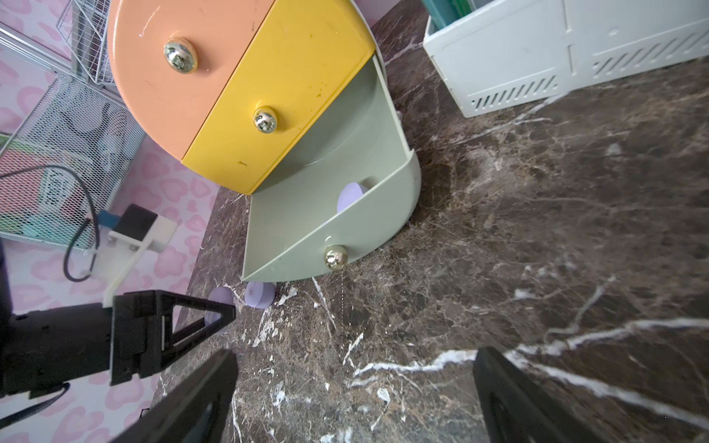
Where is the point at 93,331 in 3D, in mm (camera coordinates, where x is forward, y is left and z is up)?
(203, 212, -84)

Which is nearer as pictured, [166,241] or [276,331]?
[166,241]

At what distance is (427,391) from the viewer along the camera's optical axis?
0.192m

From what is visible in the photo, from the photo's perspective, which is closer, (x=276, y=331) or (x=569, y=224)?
(x=569, y=224)

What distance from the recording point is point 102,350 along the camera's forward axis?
0.679 ft

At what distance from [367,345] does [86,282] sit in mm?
761

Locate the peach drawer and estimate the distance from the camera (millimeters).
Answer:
[173,76], 206 millimeters

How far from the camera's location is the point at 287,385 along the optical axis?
0.989ft

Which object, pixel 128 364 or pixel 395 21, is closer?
pixel 128 364

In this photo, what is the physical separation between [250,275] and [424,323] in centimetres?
17.8

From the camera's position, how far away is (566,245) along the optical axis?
6.42 inches

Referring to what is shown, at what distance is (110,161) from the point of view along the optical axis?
0.595 metres

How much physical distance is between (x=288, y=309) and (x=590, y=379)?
0.307m

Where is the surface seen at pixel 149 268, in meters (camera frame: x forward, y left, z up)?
(0.699, 0.569, -0.123)

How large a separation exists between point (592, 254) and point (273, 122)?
26.0cm

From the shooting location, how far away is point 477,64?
0.626 ft

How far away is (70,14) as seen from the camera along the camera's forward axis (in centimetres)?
53.2

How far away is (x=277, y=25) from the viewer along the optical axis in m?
0.191
